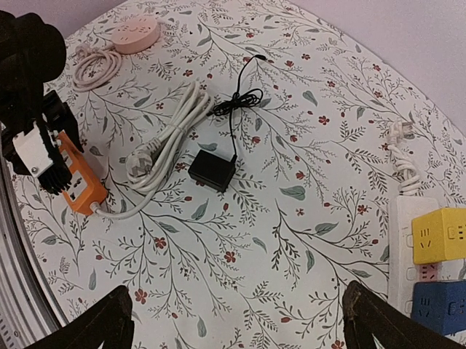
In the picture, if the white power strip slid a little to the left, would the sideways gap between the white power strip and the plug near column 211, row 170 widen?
no

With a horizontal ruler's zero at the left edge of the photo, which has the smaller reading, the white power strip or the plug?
the plug

